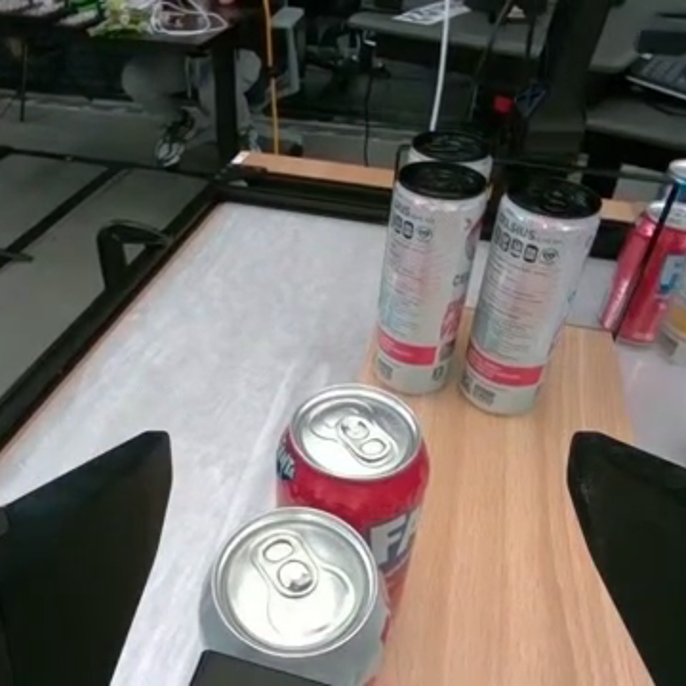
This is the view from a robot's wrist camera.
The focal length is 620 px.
The tall can located at (545, 225) has a width of 0.052 metres.
At its longest, the tall can located at (545, 225) measures roughly 0.158 metres.
The tall can located at (545, 225) and the red Fanta can located at (351, 450) sit about 0.182 metres from each other.
From the viewpoint of this photo, the tall can located at (545, 225) is 0.339 metres away.
